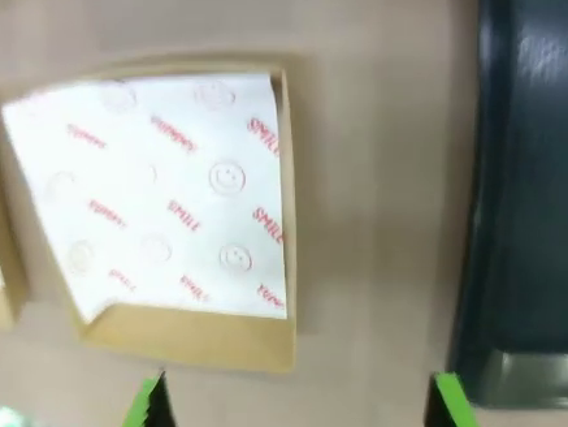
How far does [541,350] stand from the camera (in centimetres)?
22.2

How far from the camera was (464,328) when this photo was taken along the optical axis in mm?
204

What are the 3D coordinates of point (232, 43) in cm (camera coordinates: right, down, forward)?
(-2.3, -7.6, 20.2)

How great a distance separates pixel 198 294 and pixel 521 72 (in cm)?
20.0

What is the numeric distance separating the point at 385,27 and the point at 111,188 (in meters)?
0.155

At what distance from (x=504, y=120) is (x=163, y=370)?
0.816 feet

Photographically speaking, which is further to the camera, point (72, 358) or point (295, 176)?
point (72, 358)

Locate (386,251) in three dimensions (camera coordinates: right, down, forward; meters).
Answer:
(0.050, 0.018, 0.227)

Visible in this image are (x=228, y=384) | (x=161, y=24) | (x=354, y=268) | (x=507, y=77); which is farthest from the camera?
(x=228, y=384)

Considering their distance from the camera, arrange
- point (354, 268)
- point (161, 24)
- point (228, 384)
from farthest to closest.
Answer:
point (228, 384), point (354, 268), point (161, 24)

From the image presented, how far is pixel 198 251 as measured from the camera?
248mm

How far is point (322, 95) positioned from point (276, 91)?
0.021 m

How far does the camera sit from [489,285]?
21.2 centimetres

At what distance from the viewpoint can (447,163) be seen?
0.667ft

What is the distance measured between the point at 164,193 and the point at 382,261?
11.5 centimetres

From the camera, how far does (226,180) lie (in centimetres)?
22.8

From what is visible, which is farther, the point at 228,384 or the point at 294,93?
the point at 228,384

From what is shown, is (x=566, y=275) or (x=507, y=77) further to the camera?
(x=566, y=275)

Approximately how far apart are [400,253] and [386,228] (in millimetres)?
15

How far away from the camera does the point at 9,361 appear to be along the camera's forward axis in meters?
0.325

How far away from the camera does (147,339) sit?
10.02 inches

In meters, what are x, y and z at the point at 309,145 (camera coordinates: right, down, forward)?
(0.012, -0.031, 0.213)

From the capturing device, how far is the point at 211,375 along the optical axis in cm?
28.2
